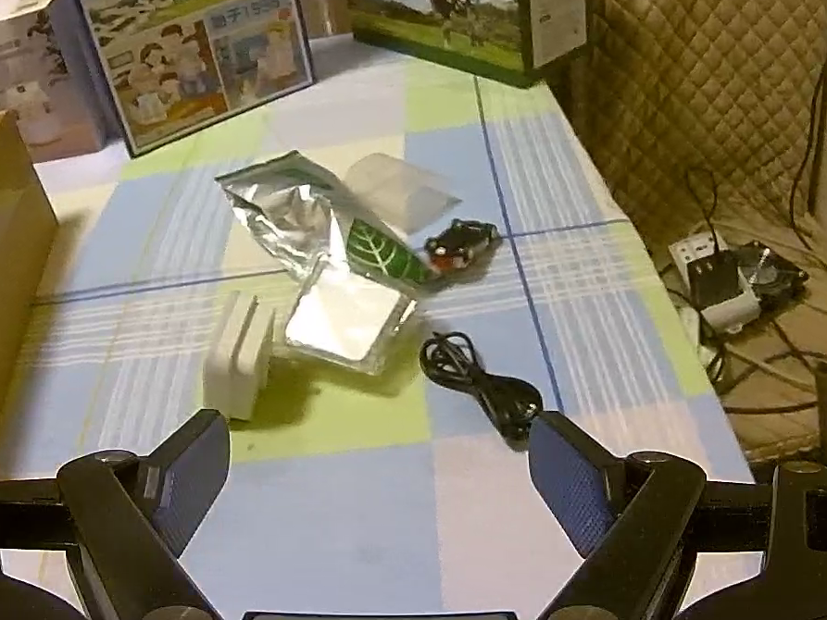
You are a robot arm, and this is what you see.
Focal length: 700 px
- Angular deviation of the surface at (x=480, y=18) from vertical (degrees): 0
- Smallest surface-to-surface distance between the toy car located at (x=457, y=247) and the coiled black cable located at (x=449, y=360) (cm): 5
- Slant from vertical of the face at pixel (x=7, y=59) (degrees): 0
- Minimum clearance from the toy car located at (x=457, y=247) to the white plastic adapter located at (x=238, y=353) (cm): 12
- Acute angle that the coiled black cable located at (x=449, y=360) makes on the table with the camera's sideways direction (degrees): 61
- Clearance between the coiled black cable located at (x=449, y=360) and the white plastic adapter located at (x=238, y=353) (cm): 9
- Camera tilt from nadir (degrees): 47
